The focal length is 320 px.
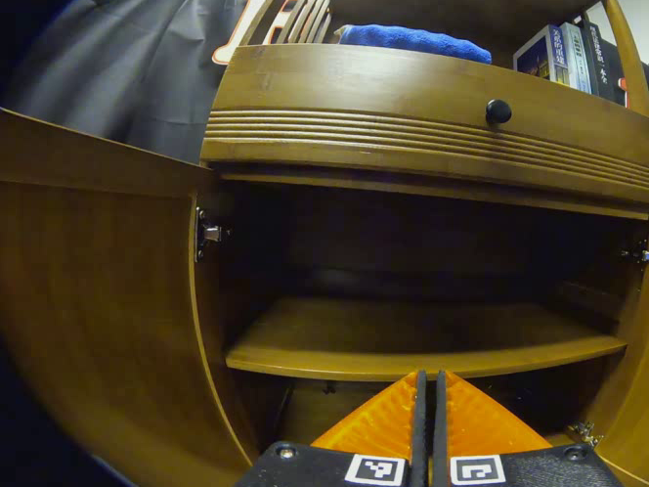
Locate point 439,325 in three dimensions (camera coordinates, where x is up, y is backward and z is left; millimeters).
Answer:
(-139, -423, -161)

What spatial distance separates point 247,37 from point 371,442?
41.2cm

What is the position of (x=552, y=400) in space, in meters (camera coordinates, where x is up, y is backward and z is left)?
(-0.368, -0.416, -0.401)

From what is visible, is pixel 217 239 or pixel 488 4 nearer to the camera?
pixel 217 239

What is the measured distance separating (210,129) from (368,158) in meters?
0.163

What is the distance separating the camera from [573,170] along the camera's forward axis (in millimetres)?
229

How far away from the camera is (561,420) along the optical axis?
37.0cm

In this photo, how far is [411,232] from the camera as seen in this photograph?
0.574m

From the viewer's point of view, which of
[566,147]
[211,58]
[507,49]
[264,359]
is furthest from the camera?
[211,58]

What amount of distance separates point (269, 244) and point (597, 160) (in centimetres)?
50.0

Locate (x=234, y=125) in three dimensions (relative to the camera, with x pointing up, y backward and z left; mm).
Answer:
(122, -276, 96)

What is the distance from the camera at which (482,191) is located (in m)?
0.257

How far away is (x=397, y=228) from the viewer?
578 mm

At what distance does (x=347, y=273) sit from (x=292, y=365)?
1.030 ft

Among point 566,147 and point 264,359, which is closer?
point 566,147

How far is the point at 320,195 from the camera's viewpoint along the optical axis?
595 mm

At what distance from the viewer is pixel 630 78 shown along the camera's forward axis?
8.89 inches

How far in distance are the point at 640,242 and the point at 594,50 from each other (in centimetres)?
39.5

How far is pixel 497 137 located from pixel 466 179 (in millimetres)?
57

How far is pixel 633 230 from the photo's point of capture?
0.254 meters

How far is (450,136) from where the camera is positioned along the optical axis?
24.9 centimetres

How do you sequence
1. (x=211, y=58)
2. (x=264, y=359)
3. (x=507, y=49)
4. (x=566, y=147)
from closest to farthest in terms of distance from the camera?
(x=566, y=147)
(x=264, y=359)
(x=507, y=49)
(x=211, y=58)

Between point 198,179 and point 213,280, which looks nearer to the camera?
point 198,179
